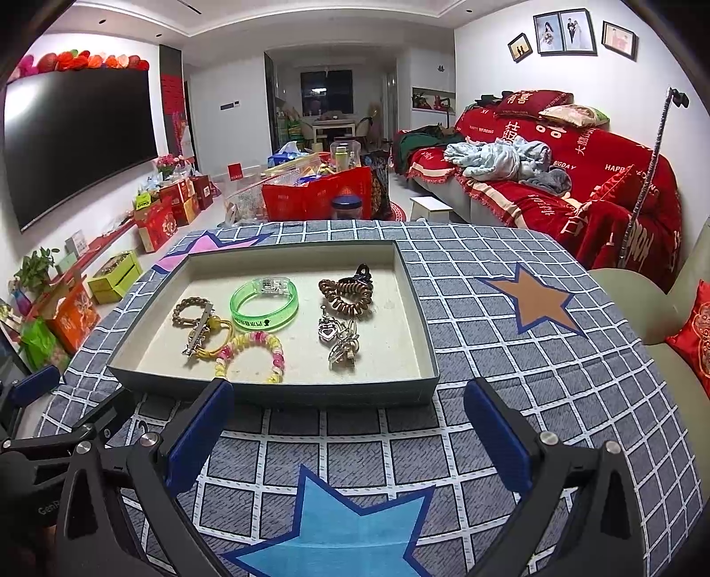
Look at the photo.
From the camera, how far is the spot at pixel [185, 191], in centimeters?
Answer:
212.5 centimeters.
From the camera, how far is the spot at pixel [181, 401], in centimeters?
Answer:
19.4 centimeters.
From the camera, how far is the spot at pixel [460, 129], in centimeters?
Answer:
234.7 centimeters.
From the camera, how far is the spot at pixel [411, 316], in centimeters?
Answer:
25.8 centimeters.
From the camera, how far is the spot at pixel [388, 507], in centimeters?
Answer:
13.4 centimeters.
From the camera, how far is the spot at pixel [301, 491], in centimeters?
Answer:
14.4 centimeters.
